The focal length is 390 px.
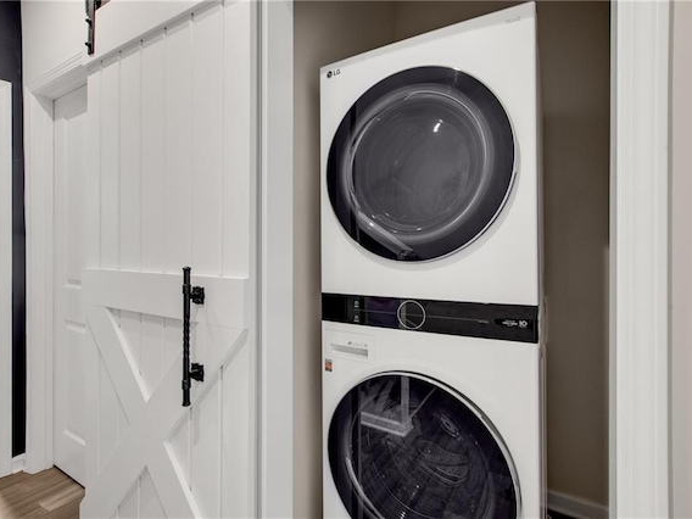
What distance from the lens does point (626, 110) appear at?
77 cm

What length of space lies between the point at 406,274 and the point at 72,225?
187 cm

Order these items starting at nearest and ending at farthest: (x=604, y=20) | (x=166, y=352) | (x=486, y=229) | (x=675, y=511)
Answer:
(x=675, y=511)
(x=486, y=229)
(x=166, y=352)
(x=604, y=20)

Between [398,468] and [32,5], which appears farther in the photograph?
[32,5]

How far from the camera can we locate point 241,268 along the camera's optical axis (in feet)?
3.76

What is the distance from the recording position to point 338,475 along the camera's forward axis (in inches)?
48.4

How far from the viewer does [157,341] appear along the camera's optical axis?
138 centimetres

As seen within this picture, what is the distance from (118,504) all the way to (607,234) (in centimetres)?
222

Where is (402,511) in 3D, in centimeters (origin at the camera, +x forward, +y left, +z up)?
(115, -17, -74)

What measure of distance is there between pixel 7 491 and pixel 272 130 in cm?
224

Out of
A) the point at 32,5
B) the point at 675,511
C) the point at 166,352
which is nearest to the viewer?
the point at 675,511

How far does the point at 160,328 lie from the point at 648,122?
1461mm

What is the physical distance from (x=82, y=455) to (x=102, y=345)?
874 millimetres

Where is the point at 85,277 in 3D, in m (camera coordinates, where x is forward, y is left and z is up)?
(1.64, 1.11, -0.08)

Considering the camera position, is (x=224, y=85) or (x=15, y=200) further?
(x=15, y=200)

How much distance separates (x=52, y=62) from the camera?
1.88 m

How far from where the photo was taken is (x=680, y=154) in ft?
2.37

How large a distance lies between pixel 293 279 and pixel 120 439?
98 centimetres

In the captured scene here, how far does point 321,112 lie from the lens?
1.28m

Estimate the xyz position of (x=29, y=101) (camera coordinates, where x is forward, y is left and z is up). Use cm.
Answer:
(205, 170, 85)

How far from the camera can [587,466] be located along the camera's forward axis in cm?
165

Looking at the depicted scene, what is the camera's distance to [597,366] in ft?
5.38

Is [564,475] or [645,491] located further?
[564,475]
